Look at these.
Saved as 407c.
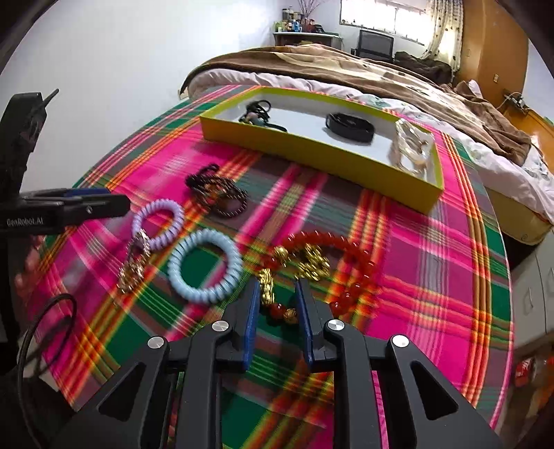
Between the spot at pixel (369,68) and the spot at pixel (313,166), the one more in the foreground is the spot at pixel (313,166).
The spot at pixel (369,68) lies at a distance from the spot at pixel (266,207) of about 1.207 m.
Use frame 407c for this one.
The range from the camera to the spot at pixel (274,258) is 0.142 m.
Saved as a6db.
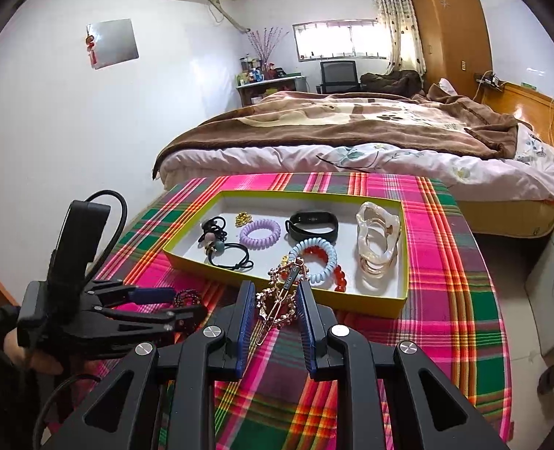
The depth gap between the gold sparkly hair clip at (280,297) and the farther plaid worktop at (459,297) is 0.045 m.
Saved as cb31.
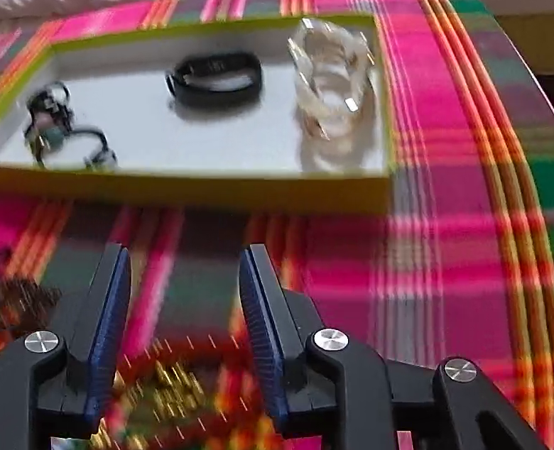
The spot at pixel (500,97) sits 0.258 m from the camera.
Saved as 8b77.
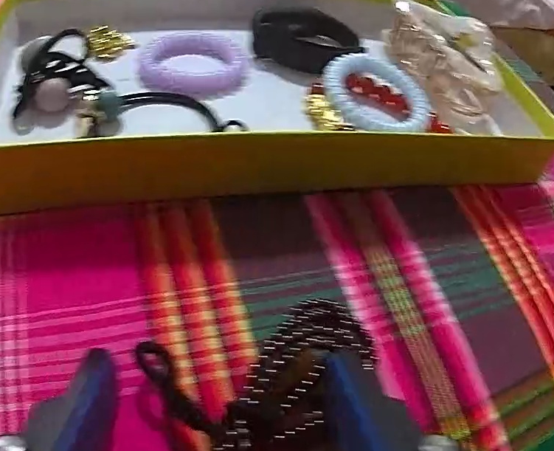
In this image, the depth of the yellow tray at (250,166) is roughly 0.158 m.
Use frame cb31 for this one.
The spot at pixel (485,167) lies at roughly 0.227 m from the camera.
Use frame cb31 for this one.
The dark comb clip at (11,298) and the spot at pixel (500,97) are 0.318 m apart.
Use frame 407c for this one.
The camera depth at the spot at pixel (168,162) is 0.223 m.
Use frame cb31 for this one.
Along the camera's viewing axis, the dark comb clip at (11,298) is 0.198 m out.
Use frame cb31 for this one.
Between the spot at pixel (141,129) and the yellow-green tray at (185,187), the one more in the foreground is the yellow-green tray at (185,187).
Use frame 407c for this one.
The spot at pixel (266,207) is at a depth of 0.173 m.
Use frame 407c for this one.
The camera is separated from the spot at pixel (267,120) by 0.255 m.
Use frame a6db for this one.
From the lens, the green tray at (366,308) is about 0.177 m away.
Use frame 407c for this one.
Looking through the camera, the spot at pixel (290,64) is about 0.727 m away.
